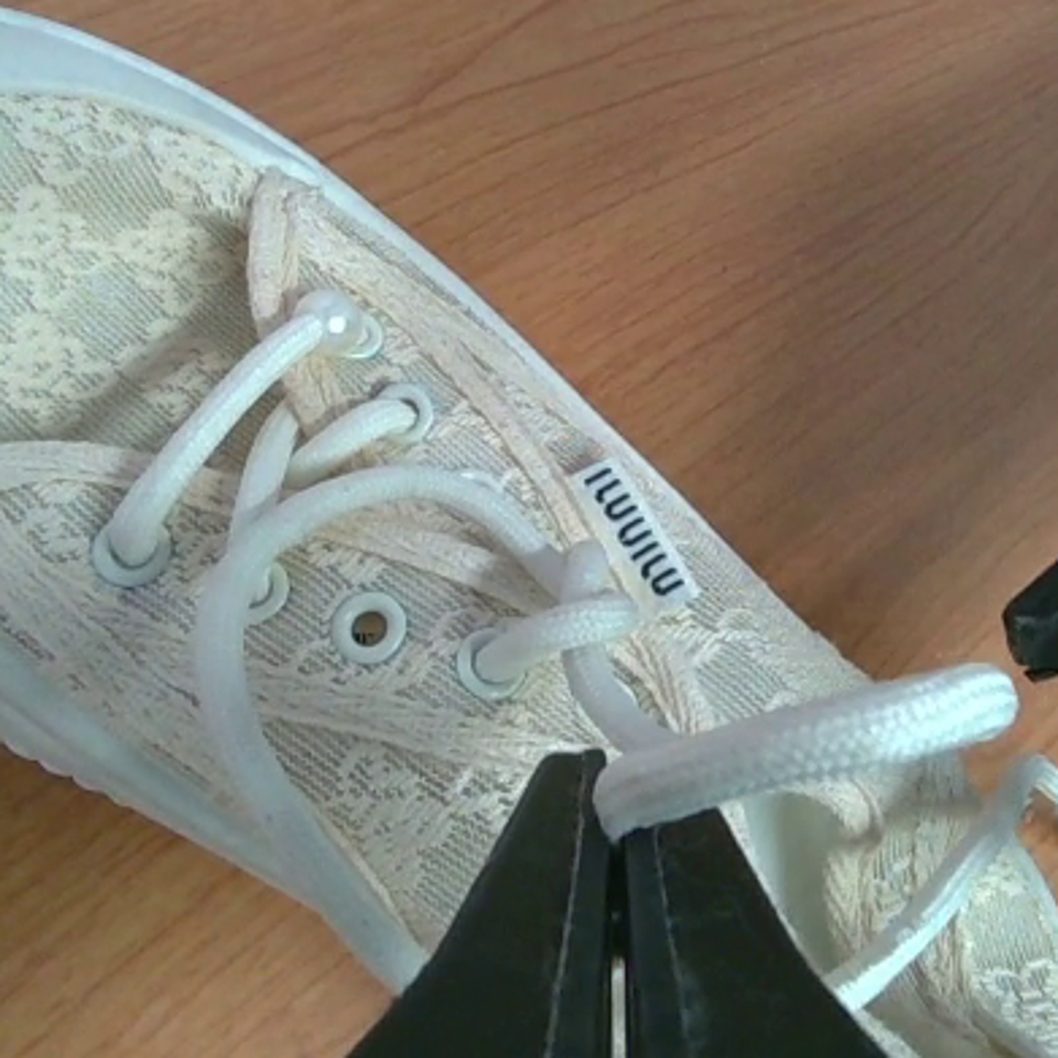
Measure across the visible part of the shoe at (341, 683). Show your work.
Real size ≈ 8.2 cm
Endpoints: (229, 859), (546, 365)
Size in pixels = √((546 - 229)² + (859 - 365)²) = 587 px
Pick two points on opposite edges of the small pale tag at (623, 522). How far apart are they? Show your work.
Real size ≈ 2.5 cm
Endpoints: (588, 465), (676, 608)
Size in pixels = √((676 - 588)² + (608 - 465)²) = 168 px
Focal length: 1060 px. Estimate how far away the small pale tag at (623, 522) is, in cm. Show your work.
Depth = focal length · real size / size in pixels = 1060 · 2.5 / 168 = 15.8 cm
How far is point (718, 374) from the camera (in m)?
0.235
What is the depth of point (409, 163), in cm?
22.3
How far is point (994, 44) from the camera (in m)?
0.317
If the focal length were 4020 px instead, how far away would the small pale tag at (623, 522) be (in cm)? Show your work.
Depth = focal length · real size / size in pixels = 4020 · 2.5 / 168 = 59.8 cm
